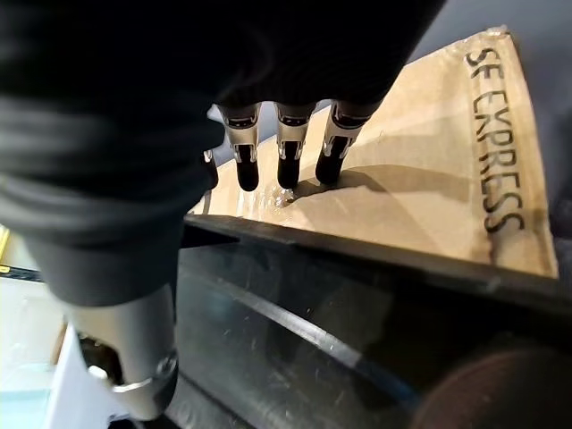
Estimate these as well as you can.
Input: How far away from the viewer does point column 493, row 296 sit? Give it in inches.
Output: 3.8 inches
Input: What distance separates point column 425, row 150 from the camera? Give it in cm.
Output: 14.2 centimetres
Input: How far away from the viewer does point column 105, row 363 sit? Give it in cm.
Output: 7.5 centimetres
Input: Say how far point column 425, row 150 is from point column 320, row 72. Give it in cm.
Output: 9.4 centimetres
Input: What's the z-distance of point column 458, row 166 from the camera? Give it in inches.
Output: 5.2 inches
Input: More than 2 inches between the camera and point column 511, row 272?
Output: Yes
